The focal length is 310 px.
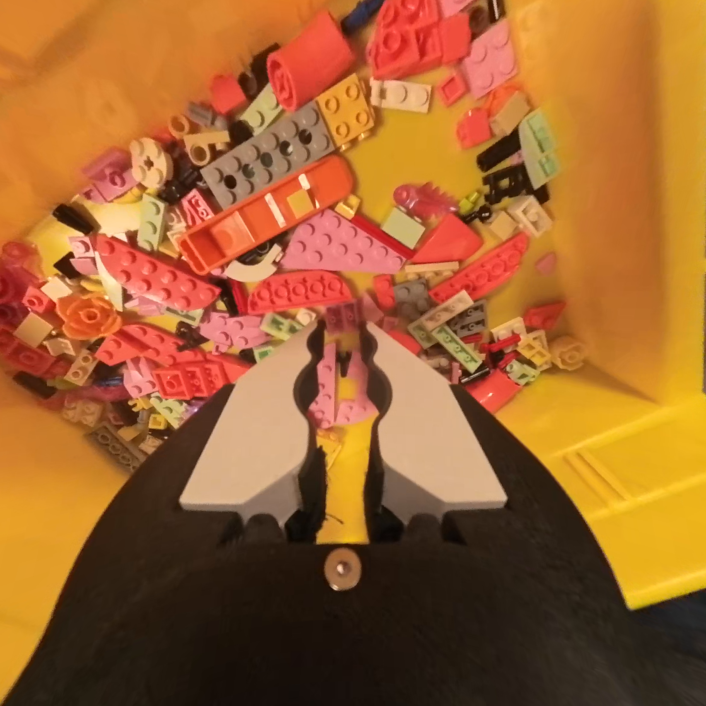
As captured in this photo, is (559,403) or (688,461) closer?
(688,461)

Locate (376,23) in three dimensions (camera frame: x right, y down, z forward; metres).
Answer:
(0.008, -0.112, 0.107)

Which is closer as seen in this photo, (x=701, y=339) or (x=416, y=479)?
(x=416, y=479)

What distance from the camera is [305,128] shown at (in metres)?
0.112

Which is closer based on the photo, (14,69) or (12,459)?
(14,69)

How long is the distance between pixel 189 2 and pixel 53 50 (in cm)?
3.3

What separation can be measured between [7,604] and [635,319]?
0.911 ft

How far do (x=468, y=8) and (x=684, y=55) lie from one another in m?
0.067

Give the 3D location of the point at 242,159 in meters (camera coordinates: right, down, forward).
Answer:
(-0.041, -0.071, 0.114)

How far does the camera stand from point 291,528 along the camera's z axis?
169mm

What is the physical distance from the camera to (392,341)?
118mm

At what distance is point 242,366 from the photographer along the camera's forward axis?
0.151 m

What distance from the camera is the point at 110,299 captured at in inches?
5.29

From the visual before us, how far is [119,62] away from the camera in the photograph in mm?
79

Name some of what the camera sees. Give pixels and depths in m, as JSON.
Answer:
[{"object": "pink studded plate", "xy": [329, 383], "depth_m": 0.165}, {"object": "yellow bin", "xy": [625, 325], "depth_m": 0.136}, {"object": "pink wedge plate", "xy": [345, 246], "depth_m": 0.134}, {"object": "grey holed plate", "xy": [272, 153], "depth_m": 0.114}, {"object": "small dark pink brick", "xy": [343, 316], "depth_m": 0.152}, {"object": "coral curved plate", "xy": [301, 292], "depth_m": 0.142}]

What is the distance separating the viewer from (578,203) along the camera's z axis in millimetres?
125

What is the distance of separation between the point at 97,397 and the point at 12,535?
63mm

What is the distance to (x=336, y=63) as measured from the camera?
10.2 centimetres
